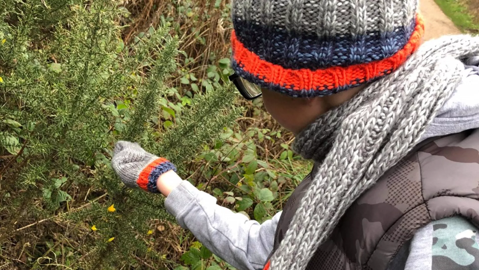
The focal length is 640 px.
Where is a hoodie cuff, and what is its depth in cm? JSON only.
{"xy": [181, 198], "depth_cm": 123.6}
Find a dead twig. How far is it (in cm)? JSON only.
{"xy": [61, 214], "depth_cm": 134.8}
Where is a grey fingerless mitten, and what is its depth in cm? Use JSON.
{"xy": [138, 166], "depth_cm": 121.9}
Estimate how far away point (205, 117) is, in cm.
129.6
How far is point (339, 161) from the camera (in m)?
0.94
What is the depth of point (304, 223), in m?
0.95
